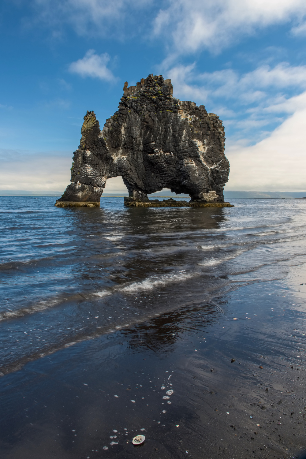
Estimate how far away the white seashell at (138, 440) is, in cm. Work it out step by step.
Endpoints: (132, 439), (144, 439)
Physical size ~ 10.7 cm
Apparent size = 144 - 132 = 12 px
Focal length ~ 240 px
Depth = focal length * physical size / apparent size = 240 * 10.7 / 12 = 214.0 cm
